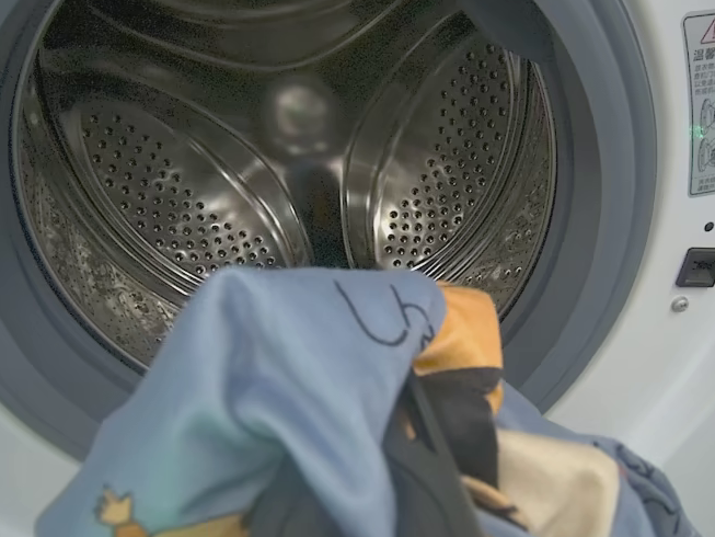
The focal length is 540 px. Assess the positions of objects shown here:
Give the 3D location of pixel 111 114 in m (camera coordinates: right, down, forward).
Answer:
(-0.216, -0.134, 0.474)

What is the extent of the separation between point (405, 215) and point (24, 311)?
15.25 inches

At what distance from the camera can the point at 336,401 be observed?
7.1cm

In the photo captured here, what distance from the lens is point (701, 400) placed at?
0.280 metres

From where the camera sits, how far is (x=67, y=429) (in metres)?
0.255

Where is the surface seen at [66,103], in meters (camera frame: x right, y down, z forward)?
(-0.245, -0.138, 0.455)

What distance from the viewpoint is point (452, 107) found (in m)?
0.521

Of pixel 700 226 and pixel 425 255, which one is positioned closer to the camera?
pixel 700 226

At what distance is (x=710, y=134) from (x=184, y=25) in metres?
0.407

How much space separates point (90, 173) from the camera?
1.584ft

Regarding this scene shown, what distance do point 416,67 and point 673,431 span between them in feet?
1.243

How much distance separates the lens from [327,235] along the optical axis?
1.884 feet

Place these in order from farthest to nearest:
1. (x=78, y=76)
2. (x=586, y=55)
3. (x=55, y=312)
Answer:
(x=78, y=76), (x=55, y=312), (x=586, y=55)

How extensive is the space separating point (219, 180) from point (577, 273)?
375 mm

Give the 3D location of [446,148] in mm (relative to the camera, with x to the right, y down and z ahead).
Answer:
(89, -120, 538)

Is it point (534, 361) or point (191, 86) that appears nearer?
point (534, 361)

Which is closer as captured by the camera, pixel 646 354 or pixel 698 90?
pixel 698 90

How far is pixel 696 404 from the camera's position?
0.923ft

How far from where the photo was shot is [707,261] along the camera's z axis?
0.252 metres

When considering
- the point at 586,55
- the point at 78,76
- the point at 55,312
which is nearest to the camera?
the point at 586,55

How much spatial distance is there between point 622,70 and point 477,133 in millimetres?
329

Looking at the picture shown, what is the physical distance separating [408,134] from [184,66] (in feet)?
0.715

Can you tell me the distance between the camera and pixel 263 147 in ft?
1.762
